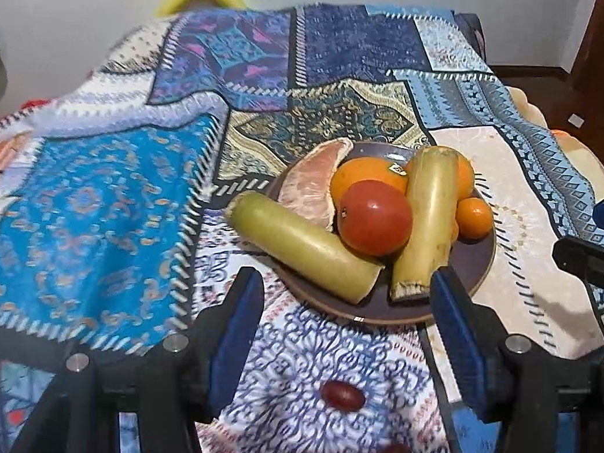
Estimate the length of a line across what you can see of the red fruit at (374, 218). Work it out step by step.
True size ≈ 4.7 cm
Endpoints: (370, 255), (380, 181)
Size in the image = √((380 - 370)² + (255 - 181)²) = 75 px
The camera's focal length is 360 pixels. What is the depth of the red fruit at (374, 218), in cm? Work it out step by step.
Depth = focal length · true size / size in the image = 360 · 4.7 / 75 = 22.6 cm
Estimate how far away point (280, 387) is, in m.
0.20
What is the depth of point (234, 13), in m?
0.54
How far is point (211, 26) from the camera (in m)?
0.50
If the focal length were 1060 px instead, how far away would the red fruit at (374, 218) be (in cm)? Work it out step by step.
Depth = focal length · true size / size in the image = 1060 · 4.7 / 75 = 66.4 cm
